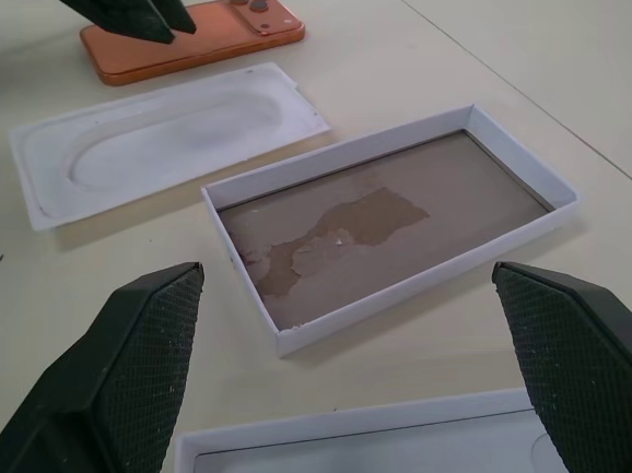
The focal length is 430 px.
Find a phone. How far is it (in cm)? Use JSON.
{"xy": [245, 23], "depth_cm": 34.9}
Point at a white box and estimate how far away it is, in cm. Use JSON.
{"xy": [308, 166], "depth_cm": 25.1}
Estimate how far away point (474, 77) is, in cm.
33.5
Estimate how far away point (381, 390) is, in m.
0.176
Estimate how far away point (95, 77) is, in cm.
31.8
